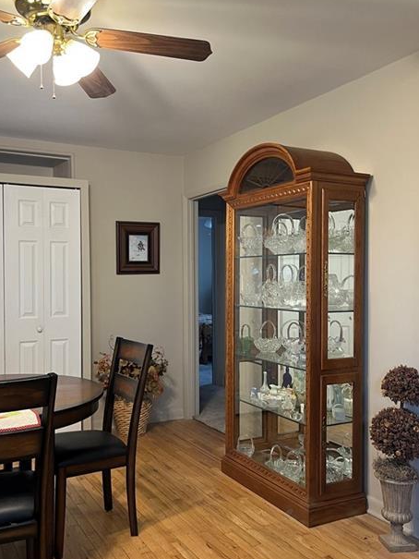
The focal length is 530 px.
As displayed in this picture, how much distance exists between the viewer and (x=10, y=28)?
2493 mm

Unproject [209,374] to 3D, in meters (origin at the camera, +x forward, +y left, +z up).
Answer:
(7.93, 0.01, -1.42)

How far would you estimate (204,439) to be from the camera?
15.1 ft

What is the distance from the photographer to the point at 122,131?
4.31 m

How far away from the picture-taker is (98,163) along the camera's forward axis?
486cm

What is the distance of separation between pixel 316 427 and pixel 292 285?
85cm

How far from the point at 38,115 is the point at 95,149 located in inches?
40.2

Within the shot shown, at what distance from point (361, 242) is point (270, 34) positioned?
1268 millimetres

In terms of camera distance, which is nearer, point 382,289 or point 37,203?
point 382,289

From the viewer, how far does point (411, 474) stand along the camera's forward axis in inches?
106

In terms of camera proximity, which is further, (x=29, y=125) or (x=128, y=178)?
(x=128, y=178)

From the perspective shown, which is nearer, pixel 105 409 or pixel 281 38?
pixel 281 38

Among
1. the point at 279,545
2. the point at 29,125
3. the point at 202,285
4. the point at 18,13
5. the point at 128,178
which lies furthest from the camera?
the point at 202,285

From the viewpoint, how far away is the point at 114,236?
4.94 meters

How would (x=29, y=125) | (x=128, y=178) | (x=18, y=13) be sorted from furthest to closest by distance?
(x=128, y=178) → (x=29, y=125) → (x=18, y=13)

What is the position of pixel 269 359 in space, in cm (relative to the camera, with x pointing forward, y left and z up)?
(354, -40, -53)

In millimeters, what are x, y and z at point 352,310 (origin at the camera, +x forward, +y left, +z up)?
(3152, -836, -185)

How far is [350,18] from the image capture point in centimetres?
246

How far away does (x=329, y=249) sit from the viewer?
3093 millimetres

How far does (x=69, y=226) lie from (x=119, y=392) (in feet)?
6.26

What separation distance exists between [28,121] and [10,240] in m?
0.93

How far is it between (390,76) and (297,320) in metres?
1.48

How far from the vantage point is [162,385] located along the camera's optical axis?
5031 mm
